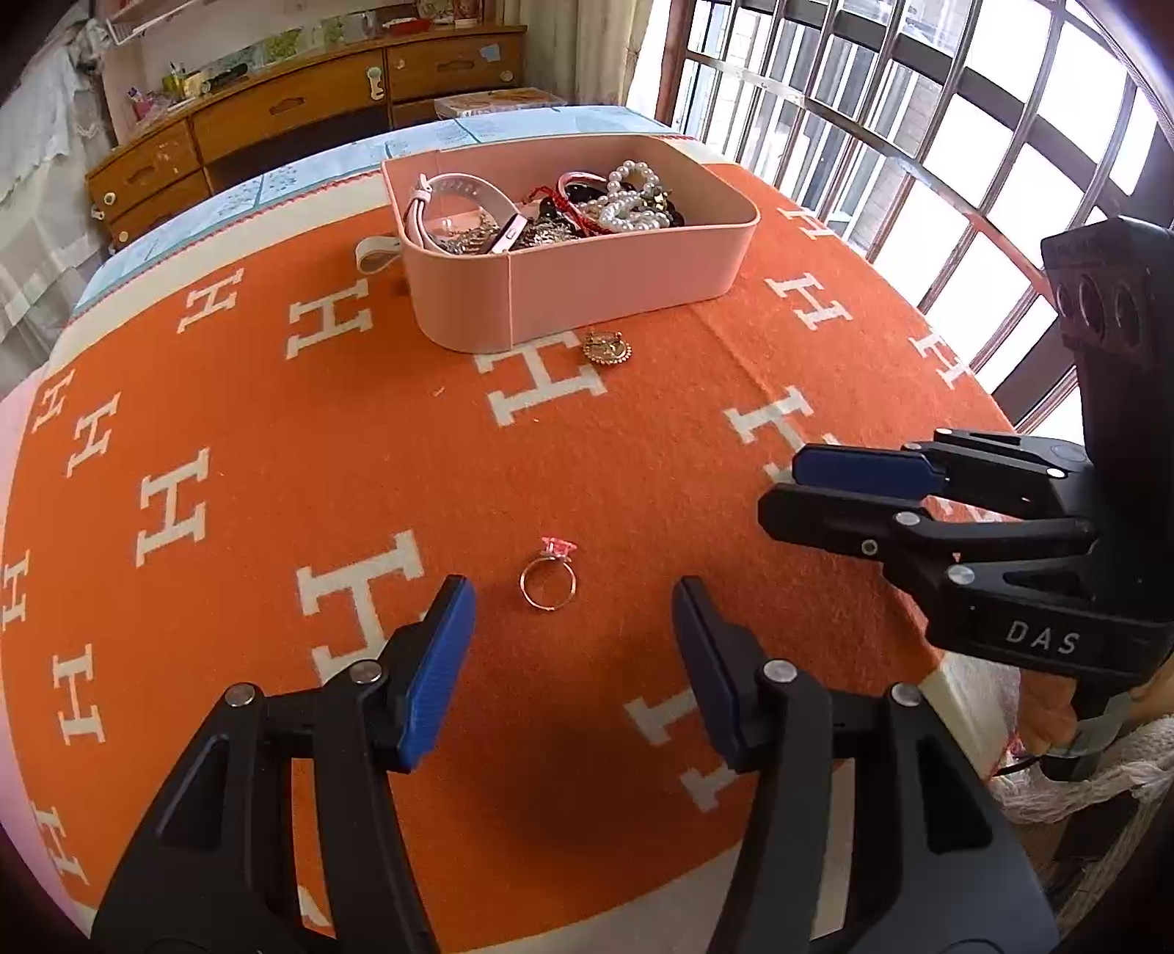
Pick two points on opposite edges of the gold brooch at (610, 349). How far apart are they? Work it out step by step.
Physical span ≈ 2.1 cm
Edges: (582, 349), (631, 349)
Span in pixels = 631 − 582 = 49 px
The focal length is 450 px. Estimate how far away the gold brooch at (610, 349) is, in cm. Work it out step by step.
Distance = focal length × physical span / span in pixels = 450 × 2.1 / 49 = 19.3 cm
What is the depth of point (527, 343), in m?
0.187
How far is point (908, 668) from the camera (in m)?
0.123
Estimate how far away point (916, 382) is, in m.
0.204
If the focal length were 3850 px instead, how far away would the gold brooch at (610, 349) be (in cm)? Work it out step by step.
Distance = focal length × physical span / span in pixels = 3850 × 2.1 / 49 = 165.0 cm
